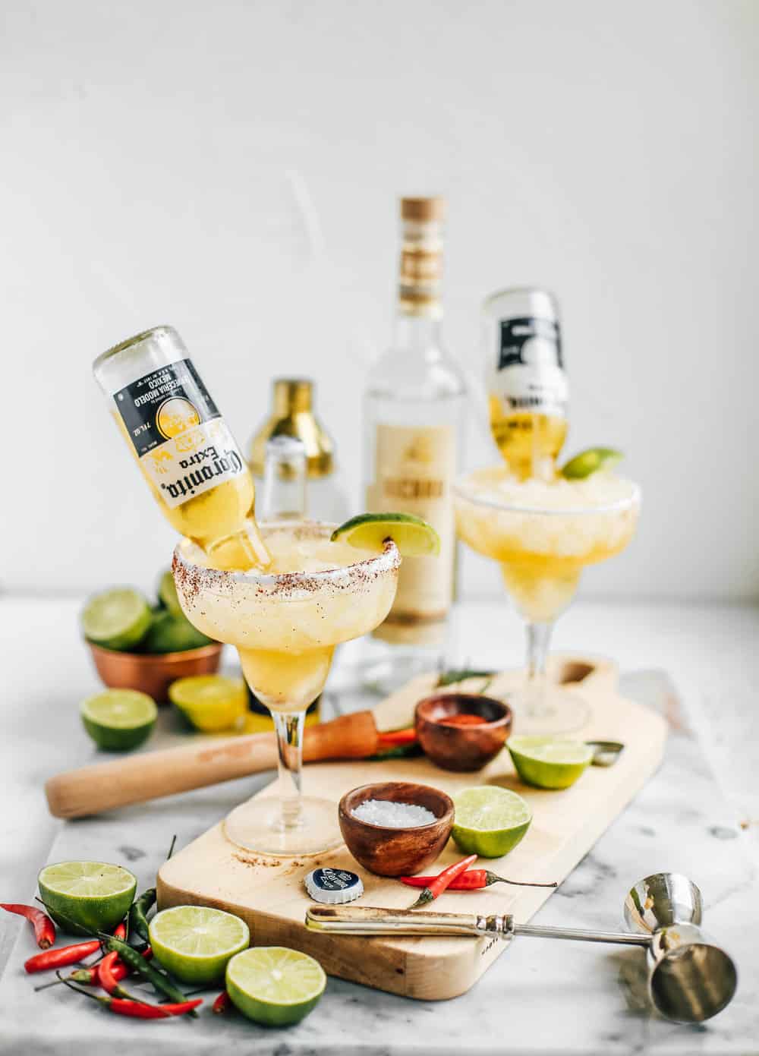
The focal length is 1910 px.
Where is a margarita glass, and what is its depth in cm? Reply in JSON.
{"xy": [289, 654], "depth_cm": 98.7}
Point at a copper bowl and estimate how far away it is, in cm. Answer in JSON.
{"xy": [153, 667], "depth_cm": 123.5}
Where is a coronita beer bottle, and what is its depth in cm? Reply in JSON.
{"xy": [181, 445], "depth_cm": 94.1}
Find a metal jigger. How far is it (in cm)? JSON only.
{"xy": [648, 923], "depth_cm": 94.6}
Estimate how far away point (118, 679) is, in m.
1.24
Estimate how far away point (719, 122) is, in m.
1.43
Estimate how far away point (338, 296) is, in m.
1.47
